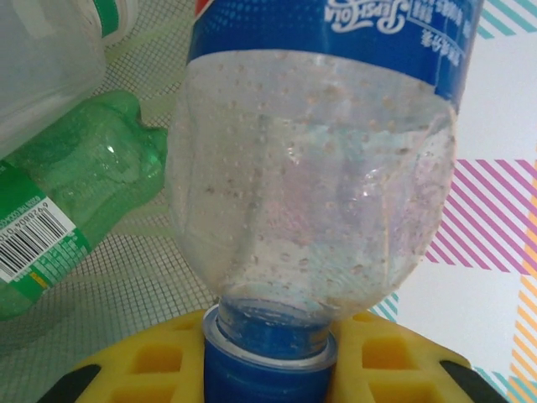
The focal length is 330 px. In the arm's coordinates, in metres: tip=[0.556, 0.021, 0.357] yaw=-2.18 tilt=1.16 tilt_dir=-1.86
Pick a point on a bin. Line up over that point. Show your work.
Bin: at (138, 267)
Going straight down, the gripper lands at: (43, 273)
Offset right in the picture ≈ 0.047 m
Offset up in the picture ≈ -0.013 m
Picture right, in the arm's axes = (cos(yaw), sin(yaw)) = (cos(-2.18), sin(-2.18)) = (-0.572, -0.820)
Picture up, in the arm's axes = (-sin(yaw), cos(yaw)) = (0.820, -0.572)
Move = offset right × picture right + offset up × picture up = 0.047 × (-0.572, -0.820) + (-0.013) × (0.820, -0.572) = (-0.038, -0.031) m
Target = tip + move = (0.556, 0.021) + (-0.038, -0.031) = (0.518, -0.010) m
Distance to move = √((-0.038)² + (-0.031)²) = 0.049 m
Lined up to begin with (within 0.02 m)? 0.049 ≥ 0.02, so no
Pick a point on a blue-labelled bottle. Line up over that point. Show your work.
Blue-labelled bottle: at (319, 209)
Going straight down, the gripper lands at: (43, 273)
Offset right in the picture ≈ -0.022 m, after correcting for the viewing angle (in raw pixels, the point is right of the landing spot)
Offset up in the picture ≈ 0.039 m
Picture right, in the arm's axes = (cos(yaw), sin(yaw)) = (cos(-2.18), sin(-2.18)) = (-0.572, -0.820)
Picture up, in the arm's axes = (-sin(yaw), cos(yaw)) = (0.820, -0.572)
Move = offset right × picture right + offset up × picture up = -0.022 × (-0.572, -0.820) + 0.039 × (0.820, -0.572) = (0.045, -0.004) m
Target = tip + move = (0.556, 0.021) + (0.045, -0.004) = (0.601, 0.017) m
Distance to move = √(0.045² + (-0.004)²) = 0.045 m
Lined up to begin with (within 0.02 m)? 0.045 ≥ 0.02, so no
